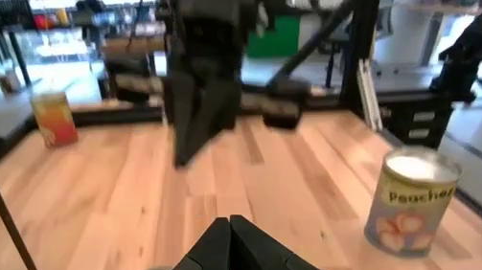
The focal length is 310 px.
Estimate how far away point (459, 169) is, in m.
0.300
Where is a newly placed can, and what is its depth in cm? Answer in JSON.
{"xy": [420, 173], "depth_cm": 29.8}
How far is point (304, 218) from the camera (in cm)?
39.7
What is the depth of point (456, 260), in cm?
32.3
